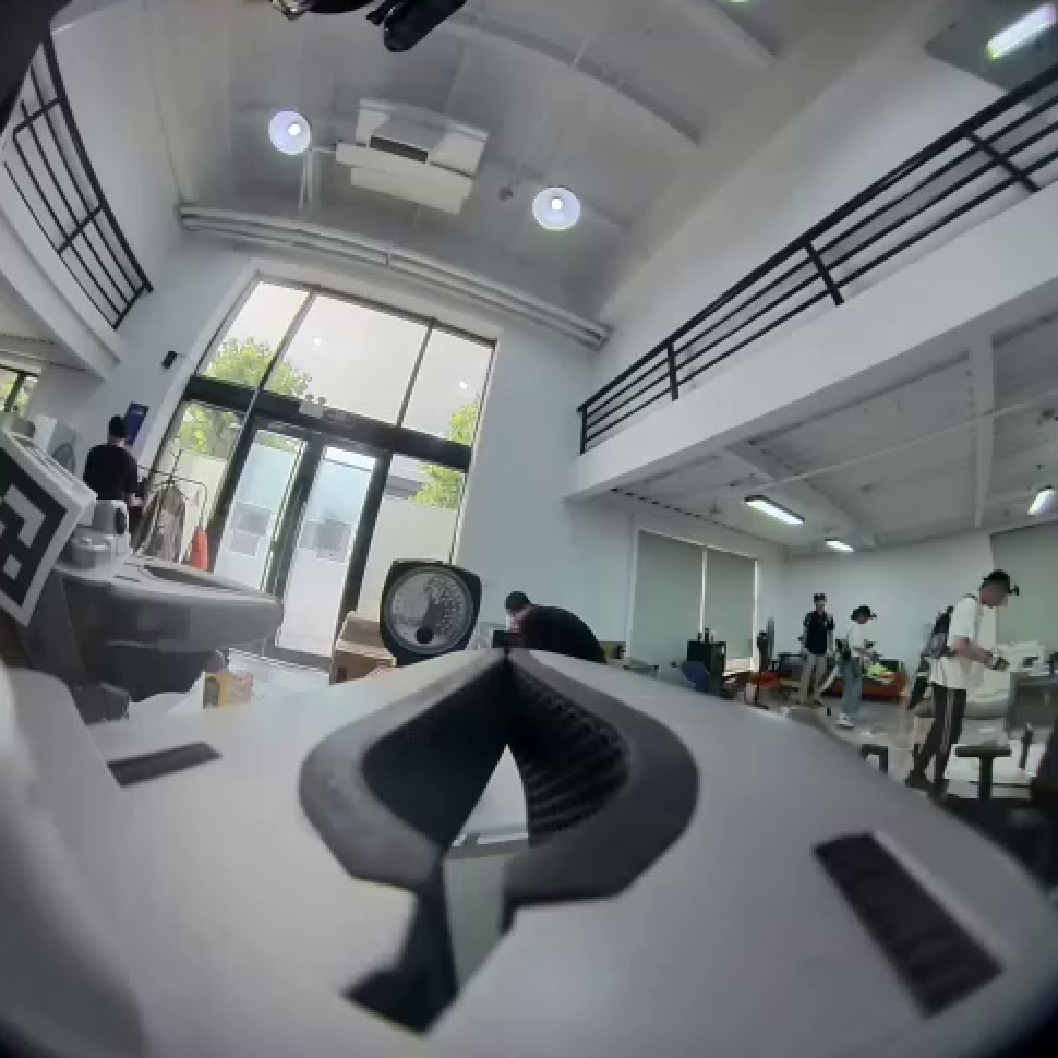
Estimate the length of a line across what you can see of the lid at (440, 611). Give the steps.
Physical size: about 25.7 cm
Opposite edges: (380, 611), (478, 611)
Size in pixels = 478 - 380 = 98 px
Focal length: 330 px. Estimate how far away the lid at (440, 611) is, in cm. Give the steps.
Depth = focal length * physical size / size in pixels = 330 * 25.7 / 98 = 86.5 cm
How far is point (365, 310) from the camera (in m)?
3.833
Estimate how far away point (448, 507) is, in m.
3.703
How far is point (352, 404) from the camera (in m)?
3.514
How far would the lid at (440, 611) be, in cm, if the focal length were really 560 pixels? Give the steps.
Depth = focal length * physical size / size in pixels = 560 * 25.7 / 98 = 146.9 cm
